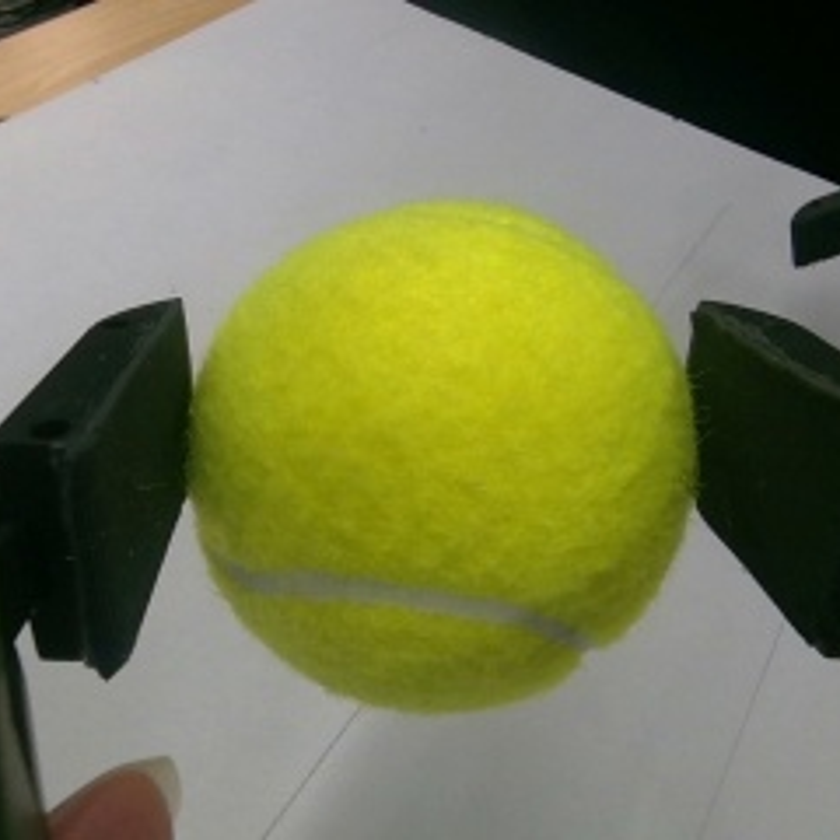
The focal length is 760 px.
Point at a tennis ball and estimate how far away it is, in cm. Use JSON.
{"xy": [442, 460], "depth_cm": 6.8}
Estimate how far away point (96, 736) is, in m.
0.20
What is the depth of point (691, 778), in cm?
21.0
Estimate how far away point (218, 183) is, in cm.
34.9
